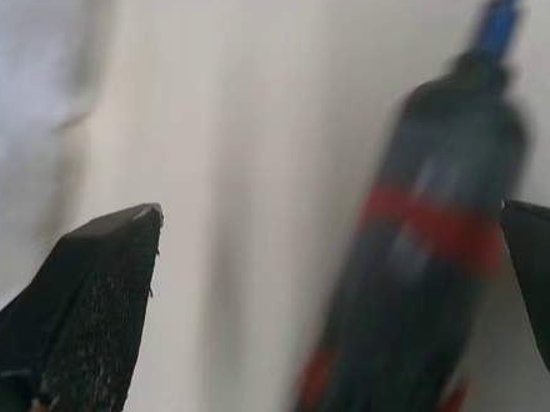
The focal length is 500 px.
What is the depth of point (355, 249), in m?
0.10
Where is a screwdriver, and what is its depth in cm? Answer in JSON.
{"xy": [423, 256], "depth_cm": 9.3}
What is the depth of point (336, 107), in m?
0.15
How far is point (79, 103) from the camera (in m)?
0.20
